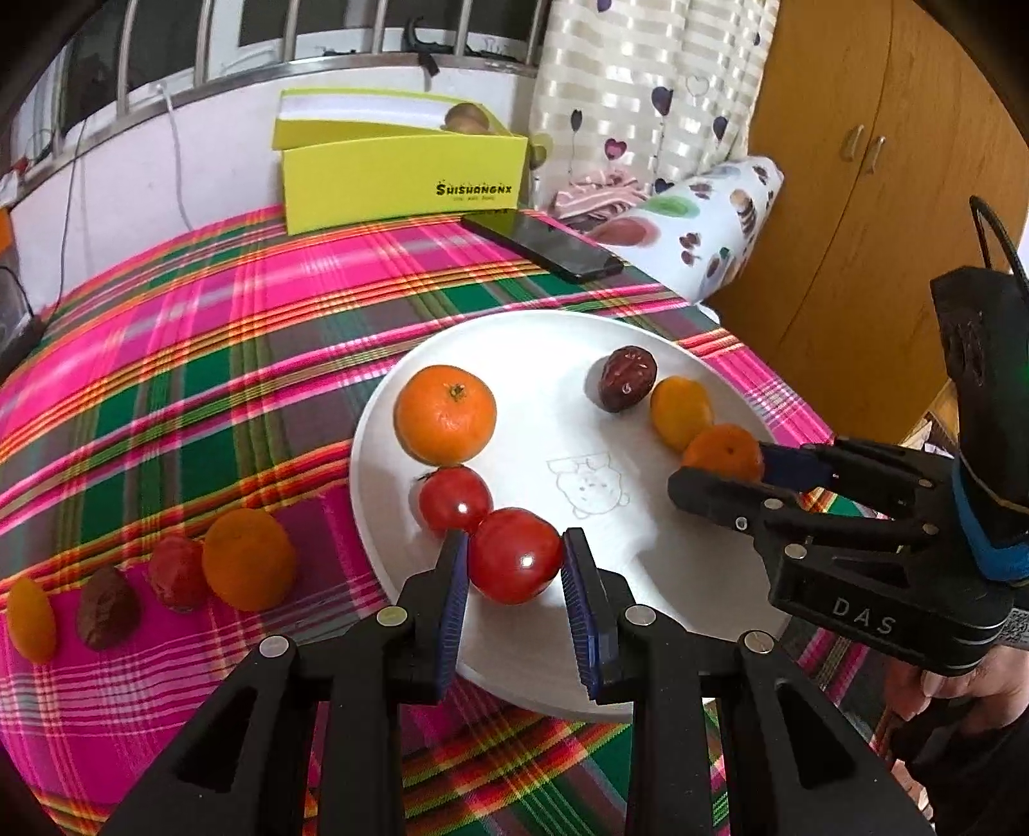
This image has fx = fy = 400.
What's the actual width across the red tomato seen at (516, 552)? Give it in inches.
The breadth of the red tomato seen at (516, 552) is about 1.0 in.
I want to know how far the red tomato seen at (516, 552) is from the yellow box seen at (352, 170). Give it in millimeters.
Measured point to point, the red tomato seen at (516, 552) and the yellow box seen at (352, 170) are 387 mm apart.
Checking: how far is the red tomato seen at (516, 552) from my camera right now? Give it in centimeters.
The camera sees the red tomato seen at (516, 552) at a depth of 10.8 cm.
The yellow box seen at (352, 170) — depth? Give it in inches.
The estimated depth of the yellow box seen at (352, 170) from the camera is 11.8 in.
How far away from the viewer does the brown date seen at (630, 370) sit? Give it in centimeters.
The camera is separated from the brown date seen at (630, 370) by 18.9 cm.
